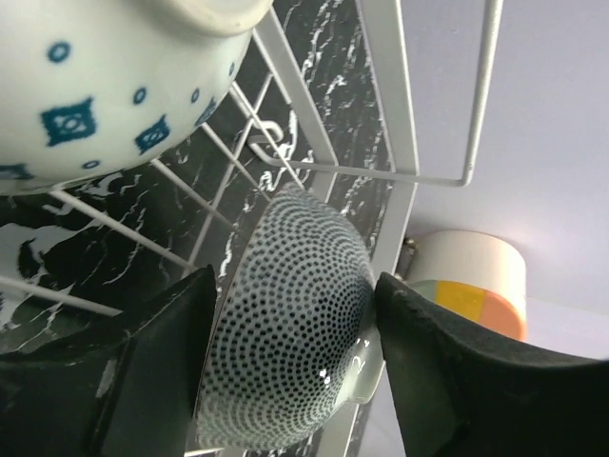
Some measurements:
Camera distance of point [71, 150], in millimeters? 70
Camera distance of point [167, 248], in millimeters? 203
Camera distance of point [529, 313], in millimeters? 878
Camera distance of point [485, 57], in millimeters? 131
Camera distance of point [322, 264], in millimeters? 117
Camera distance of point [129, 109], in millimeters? 71
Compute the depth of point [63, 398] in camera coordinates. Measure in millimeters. 54
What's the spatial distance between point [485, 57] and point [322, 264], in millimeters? 94
